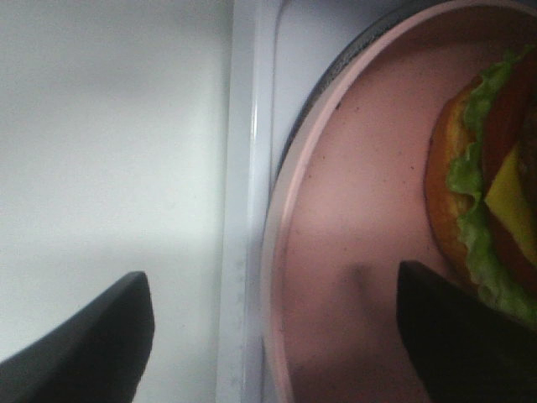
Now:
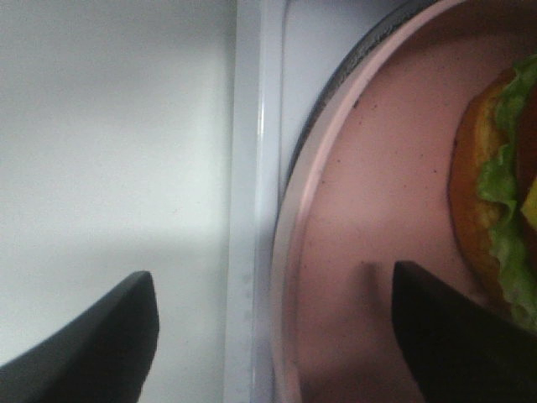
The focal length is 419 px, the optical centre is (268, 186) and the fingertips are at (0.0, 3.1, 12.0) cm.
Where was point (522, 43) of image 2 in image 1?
[493, 51]
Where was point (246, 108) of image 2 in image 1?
[240, 109]
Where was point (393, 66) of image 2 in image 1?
[373, 72]
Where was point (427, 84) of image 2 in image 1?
[405, 88]
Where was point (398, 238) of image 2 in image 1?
[379, 232]
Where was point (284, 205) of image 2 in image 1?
[274, 196]
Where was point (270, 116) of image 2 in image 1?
[262, 116]
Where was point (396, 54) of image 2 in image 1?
[376, 61]
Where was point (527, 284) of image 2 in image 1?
[492, 266]
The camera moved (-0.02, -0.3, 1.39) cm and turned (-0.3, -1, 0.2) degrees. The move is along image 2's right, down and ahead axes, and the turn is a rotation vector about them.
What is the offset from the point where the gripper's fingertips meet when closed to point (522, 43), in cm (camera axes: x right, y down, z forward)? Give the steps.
Match in image 1: (493, 51)
Lens distortion: small
Without the rotation = (493, 51) rotated by (0.3, 1, -0.2) degrees = (502, 46)
Shift in x = 502 - 522 = -20 px
Pixels from centre = 502 - 268 = 234 px
Depth = (focal length * move right - pixels from centre * move ahead) / shift = (419 * (-0.02) - 234 * 1.39) / (-20) = (-8.38 - 325.26) / (-20) = -333.64 / (-20) = 16.7 cm
Right of the camera: about 10.0 cm
Down from the camera: about -5.6 cm
From the fingertips = (right, down, depth) - fingertips = (10.0, -5.6, 16.7) - (0.0, 3.1, 12.0) = (10.0, -8.7, 4.7) cm
Between the fingers? no
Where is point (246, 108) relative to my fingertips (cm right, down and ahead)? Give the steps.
Match in image 1: (240, 109)
Lens distortion: small
Without the rotation = (240, 109) rotated by (0.3, 1, -0.2) degrees = (247, 107)
Shift in x = 247 - 246 = 1 px, too small to triangulate
Depth: about 15.5 cm
Right of the camera = (x - centre x) * depth / focal length = (246 - 268) * 15.5 / 419 = -0.8 cm
Down from the camera = (y - centre y) * depth / focal length = (108 - 186) * 15.5 / 419 = -2.9 cm
From the fingertips = (right, down, depth) - fingertips = (-0.8, -2.9, 15.5) - (0.0, 3.1, 12.0) = (-0.8, -6.0, 3.5) cm
Between the fingers? no
